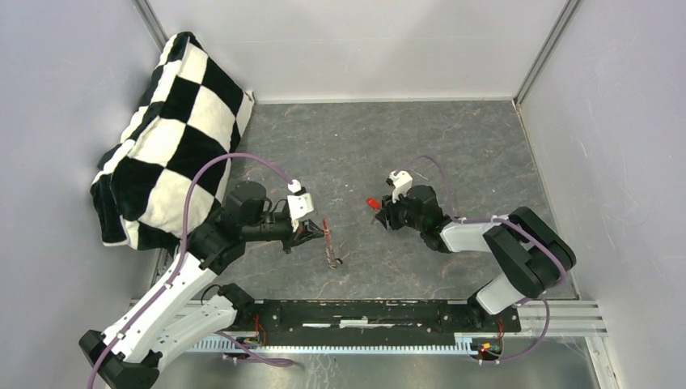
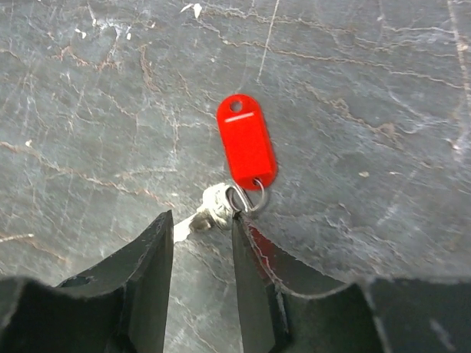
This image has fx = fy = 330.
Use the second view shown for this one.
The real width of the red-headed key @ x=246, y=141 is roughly 2.2 cm.
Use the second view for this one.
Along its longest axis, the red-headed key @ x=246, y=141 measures 4.9 cm.
